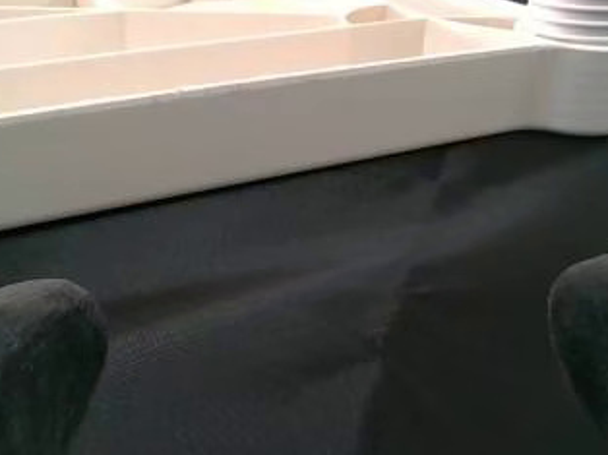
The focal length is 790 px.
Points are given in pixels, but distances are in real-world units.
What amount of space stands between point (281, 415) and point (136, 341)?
0.040 metres

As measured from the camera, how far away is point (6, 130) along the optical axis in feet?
0.637

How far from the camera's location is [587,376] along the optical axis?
93 millimetres

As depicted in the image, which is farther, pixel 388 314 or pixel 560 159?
pixel 560 159

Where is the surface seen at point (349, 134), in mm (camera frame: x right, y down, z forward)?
(14, -30, 250)

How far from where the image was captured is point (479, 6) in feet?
1.032

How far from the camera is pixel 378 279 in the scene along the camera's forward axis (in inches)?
7.97

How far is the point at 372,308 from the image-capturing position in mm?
190

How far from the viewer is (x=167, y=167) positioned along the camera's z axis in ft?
0.734

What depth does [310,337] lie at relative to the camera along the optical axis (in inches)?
7.05

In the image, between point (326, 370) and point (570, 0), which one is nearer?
point (326, 370)

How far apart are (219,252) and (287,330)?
39mm

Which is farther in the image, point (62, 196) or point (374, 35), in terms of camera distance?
point (374, 35)

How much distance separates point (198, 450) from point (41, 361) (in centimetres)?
7.8

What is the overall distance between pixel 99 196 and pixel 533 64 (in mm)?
153

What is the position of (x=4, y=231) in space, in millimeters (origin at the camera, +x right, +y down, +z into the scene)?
(-82, 1, 211)

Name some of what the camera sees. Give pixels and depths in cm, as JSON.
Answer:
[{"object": "leg socket", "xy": [597, 37], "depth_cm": 26.7}]

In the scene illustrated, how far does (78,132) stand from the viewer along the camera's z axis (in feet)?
0.674
